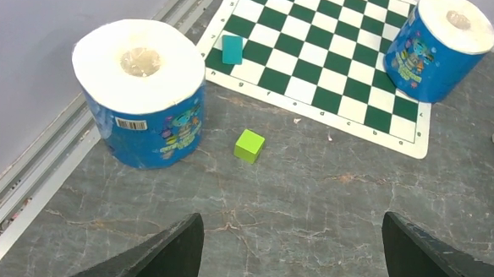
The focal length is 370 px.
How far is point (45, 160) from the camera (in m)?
0.379
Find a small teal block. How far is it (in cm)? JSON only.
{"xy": [232, 48], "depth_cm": 47.2}
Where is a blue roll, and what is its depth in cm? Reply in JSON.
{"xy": [143, 88], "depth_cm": 31.2}
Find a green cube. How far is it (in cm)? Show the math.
Position in the image: (249, 145)
Opposite edges: (242, 159), (255, 133)
Size in the image = √((255 - 242)² + (159 - 133)²) = 29 px
Real size ≈ 3.3 cm
Distance from the camera = focal length × real size / size in the image = 370 × 3.3 / 29 = 42.1 cm
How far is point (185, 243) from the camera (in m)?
0.124
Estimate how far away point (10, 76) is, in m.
0.347
